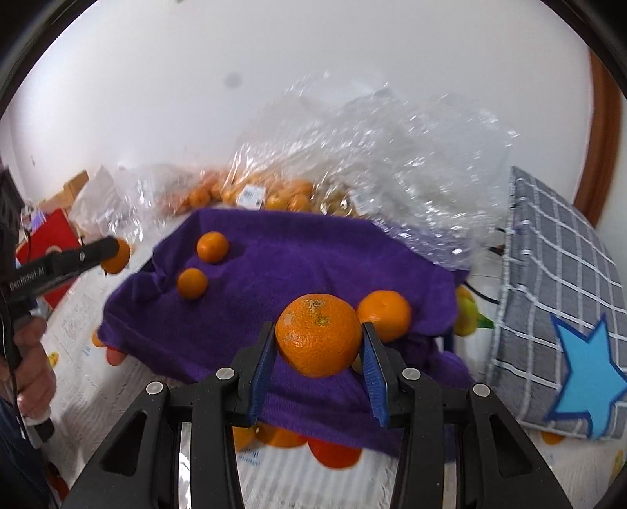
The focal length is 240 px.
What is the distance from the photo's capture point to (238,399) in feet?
0.220

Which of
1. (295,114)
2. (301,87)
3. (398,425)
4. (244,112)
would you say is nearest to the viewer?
(398,425)

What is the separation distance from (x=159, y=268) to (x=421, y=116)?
323mm

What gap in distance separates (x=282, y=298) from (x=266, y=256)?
7.0cm

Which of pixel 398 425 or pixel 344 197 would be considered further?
pixel 344 197

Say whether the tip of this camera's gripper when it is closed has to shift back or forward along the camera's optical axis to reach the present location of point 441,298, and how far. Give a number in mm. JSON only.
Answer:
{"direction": "forward", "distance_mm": 54}

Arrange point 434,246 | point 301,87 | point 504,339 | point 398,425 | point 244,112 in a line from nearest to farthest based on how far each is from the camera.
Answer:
point 398,425, point 504,339, point 434,246, point 301,87, point 244,112

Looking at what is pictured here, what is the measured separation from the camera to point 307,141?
34.4 cm

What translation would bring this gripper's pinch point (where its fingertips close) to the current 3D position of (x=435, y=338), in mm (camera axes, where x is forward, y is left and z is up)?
(41, -92, -21)

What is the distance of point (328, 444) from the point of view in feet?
0.445

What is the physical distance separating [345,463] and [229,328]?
153 millimetres

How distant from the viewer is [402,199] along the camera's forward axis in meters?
0.261

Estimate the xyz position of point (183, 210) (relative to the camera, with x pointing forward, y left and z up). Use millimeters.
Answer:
(379, 243, 101)

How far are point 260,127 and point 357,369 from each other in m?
0.374

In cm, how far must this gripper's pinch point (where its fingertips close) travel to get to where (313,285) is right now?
11.1

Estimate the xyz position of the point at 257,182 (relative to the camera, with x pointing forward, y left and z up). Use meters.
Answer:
(0.366, 0.098, 0.136)

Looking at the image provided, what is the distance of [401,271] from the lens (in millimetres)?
232

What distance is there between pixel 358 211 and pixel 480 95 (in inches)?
11.91

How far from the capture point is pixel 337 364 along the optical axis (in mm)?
98

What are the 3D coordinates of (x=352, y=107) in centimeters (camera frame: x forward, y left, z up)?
(31.1, -5.2, 24.4)

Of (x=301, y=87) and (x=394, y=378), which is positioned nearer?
(x=394, y=378)

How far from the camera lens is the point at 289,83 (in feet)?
1.068

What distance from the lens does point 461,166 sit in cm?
20.2

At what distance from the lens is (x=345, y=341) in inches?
3.96

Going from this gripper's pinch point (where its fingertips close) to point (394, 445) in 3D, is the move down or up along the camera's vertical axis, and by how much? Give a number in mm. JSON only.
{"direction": "down", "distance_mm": 74}

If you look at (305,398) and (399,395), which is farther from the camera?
(305,398)

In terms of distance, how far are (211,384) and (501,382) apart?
0.189 m
